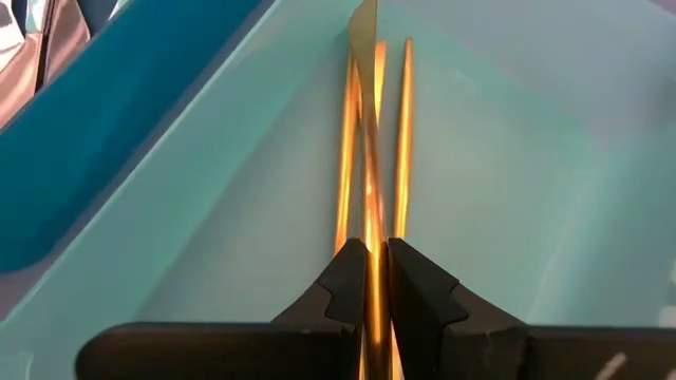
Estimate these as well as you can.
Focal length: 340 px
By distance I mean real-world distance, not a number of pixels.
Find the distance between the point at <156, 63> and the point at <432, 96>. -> Approximately 14.5cm.
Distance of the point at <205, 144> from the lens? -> I'd say 17.7cm.
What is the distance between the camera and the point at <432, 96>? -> The depth is 20.2cm.
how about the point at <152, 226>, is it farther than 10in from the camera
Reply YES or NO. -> NO
